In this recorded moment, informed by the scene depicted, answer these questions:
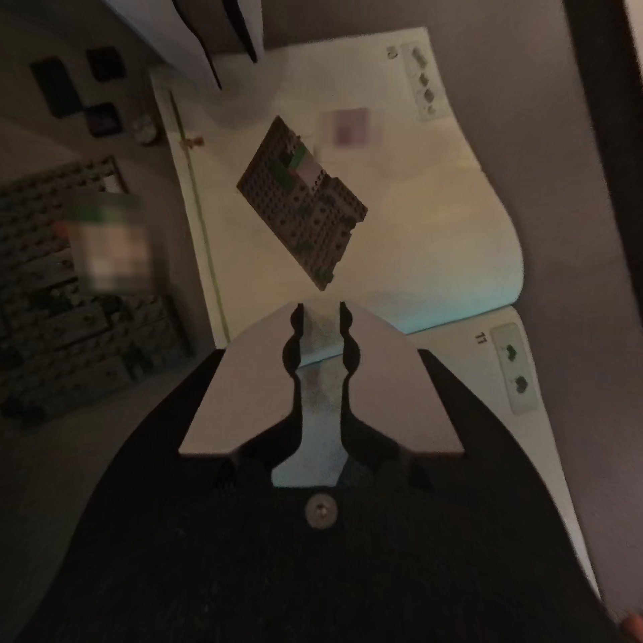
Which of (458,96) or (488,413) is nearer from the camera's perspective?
(488,413)

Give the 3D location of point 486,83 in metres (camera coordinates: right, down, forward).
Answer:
(0.110, -0.158, 0.179)

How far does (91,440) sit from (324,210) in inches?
7.27

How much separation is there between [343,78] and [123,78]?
133mm

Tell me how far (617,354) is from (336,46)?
0.883ft

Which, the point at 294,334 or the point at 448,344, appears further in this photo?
the point at 448,344

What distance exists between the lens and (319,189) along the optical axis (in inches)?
6.40

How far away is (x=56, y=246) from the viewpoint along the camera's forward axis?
0.149 m

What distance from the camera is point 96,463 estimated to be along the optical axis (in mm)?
148

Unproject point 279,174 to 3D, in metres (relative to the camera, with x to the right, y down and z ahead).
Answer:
(-0.025, -0.088, 0.163)

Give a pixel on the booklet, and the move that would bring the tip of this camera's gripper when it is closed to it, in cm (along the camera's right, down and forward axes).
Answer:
(417, 243), offset (5.9, -4.0, 2.3)

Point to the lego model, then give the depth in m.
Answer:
(42, 313), 0.146 m

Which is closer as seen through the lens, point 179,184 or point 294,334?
point 294,334

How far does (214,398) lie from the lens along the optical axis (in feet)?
0.251

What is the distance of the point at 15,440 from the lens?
146mm

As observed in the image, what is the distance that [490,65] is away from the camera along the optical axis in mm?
180

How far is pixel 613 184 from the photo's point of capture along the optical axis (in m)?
0.182

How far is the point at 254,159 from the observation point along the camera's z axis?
6.41 inches

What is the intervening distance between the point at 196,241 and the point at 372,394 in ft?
0.453
